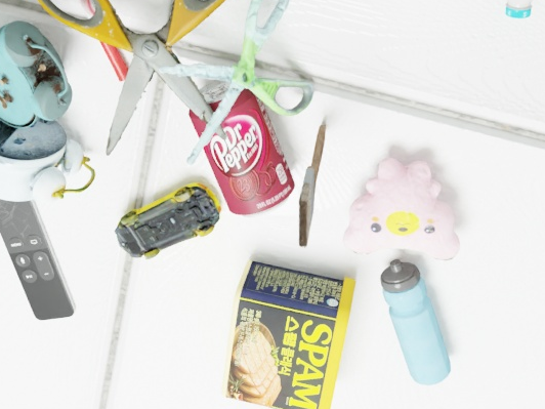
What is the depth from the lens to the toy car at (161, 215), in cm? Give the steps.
Edge pixels: (120, 246), (217, 199)
Physical size across the line of sight ≈ 10.1 cm
Size in the image = √((217 - 120)² + (246 - 199)²) = 108 px
Focal length ≈ 940 px
Depth = focal length · physical size / size in the image = 940 · 10.1 / 108 = 87.9 cm
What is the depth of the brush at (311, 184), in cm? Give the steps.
Edge pixels: (321, 122), (301, 247)
Physical size across the line of sight ≈ 10.3 cm
Size in the image = √((321 - 301)² + (247 - 122)²) = 127 px
Depth = focal length · physical size / size in the image = 940 · 10.3 / 127 = 76.2 cm
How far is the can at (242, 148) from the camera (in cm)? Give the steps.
Edge pixels: (214, 82), (263, 211)
Physical size across the line of sight ≈ 12.0 cm
Size in the image = √((263 - 214)² + (211 - 82)²) = 138 px
Depth = focal length · physical size / size in the image = 940 · 12.0 / 138 = 81.7 cm
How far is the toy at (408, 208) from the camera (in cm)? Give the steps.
Edge pixels: (344, 239), (459, 239)
Physical size across the line of sight ≈ 10.1 cm
Size in the image = 459 - 344 = 115 px
Depth = focal length · physical size / size in the image = 940 · 10.1 / 115 = 82.6 cm
